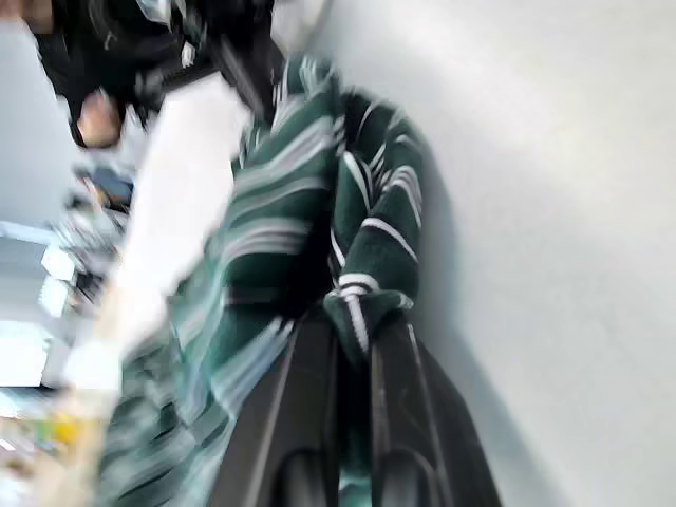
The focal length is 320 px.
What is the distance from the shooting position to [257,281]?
0.319ft

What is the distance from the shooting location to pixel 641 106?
7.7 centimetres

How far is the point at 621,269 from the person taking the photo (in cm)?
7.4

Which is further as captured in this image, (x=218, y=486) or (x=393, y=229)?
(x=393, y=229)

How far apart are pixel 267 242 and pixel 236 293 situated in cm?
1.9

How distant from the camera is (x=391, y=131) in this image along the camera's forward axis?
114 mm

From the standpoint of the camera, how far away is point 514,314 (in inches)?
3.44

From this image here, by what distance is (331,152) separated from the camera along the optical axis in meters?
0.111

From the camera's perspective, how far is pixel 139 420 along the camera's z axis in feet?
0.677

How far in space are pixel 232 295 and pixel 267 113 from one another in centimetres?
11.6

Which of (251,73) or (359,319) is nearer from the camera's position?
(359,319)

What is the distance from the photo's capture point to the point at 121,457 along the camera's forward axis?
0.196 m

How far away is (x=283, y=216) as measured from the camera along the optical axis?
106 mm

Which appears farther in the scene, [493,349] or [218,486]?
[493,349]

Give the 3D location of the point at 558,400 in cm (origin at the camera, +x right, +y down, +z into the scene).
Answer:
(5.1, 3.0, 7.7)

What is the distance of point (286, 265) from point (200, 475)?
0.110 meters

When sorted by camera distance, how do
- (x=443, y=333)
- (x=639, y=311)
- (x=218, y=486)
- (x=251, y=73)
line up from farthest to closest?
(x=251, y=73), (x=443, y=333), (x=639, y=311), (x=218, y=486)

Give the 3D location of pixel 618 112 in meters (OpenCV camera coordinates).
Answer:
(0.069, -0.042, 0.081)

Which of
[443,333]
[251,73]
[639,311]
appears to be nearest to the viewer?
[639,311]

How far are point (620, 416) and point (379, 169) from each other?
0.090m

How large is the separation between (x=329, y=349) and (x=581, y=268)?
6.6 centimetres

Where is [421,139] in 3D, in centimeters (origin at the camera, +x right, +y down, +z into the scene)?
(2.8, -5.0, 11.8)

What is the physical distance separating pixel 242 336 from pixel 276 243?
31 millimetres
